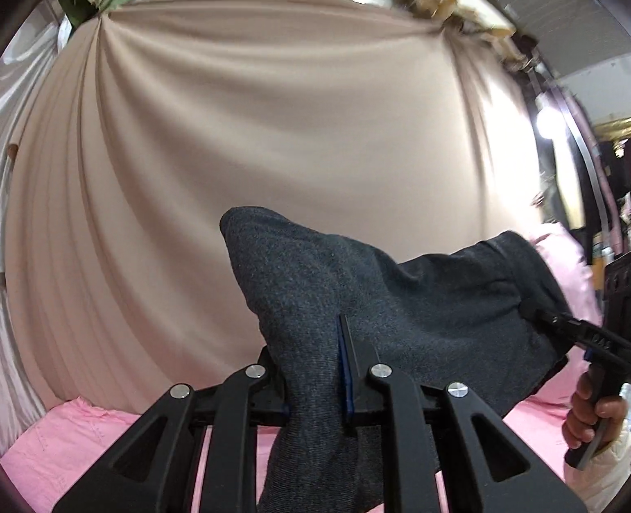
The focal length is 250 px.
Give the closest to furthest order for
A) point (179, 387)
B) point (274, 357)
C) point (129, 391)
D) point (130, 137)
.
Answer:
point (179, 387)
point (274, 357)
point (130, 137)
point (129, 391)

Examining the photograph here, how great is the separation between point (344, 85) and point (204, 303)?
1.726 ft

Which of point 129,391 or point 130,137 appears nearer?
point 130,137

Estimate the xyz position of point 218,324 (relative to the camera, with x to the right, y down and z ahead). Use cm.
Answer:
(-19.6, 13.6, 47.0)

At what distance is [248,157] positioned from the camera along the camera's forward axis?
0.41 metres

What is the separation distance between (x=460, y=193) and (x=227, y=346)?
620mm

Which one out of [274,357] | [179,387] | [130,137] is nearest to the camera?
[179,387]

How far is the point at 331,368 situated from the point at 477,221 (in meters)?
0.59

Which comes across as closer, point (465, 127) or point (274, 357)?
point (274, 357)

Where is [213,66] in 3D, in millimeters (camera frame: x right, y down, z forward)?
(-198, -366, 353)

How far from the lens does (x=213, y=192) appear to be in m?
0.41

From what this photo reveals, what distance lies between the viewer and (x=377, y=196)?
0.48 metres

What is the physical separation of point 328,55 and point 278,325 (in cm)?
56.5

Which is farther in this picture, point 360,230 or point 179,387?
point 360,230

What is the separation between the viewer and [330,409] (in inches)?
3.41

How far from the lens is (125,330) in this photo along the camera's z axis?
44.3cm

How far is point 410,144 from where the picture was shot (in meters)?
0.48

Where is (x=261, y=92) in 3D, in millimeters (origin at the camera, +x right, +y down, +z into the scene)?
(-103, -314, 400)

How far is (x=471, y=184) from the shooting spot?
1.671 ft

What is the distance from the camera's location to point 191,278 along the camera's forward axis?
439 mm

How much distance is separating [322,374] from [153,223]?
0.45 meters

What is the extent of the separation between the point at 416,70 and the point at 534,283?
54.6 centimetres

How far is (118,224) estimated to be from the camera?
1.272 feet
